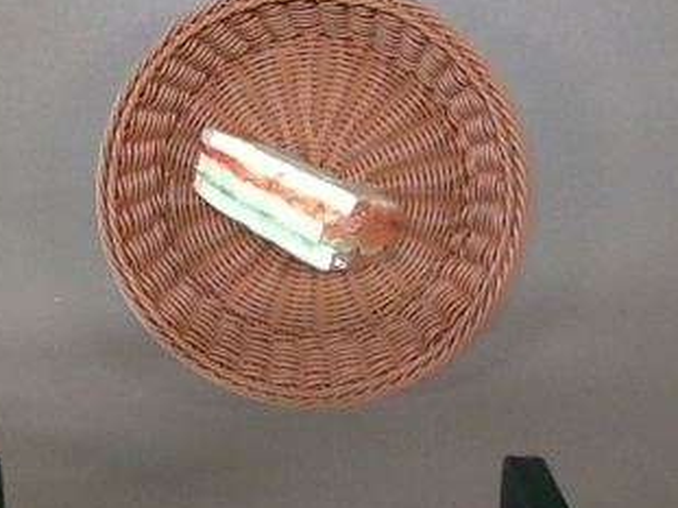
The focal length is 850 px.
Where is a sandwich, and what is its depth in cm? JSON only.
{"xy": [295, 201], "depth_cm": 52.0}
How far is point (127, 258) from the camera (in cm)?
58.8
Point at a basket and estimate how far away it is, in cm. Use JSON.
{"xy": [312, 341], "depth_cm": 62.0}
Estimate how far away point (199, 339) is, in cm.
60.2
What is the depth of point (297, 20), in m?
0.59
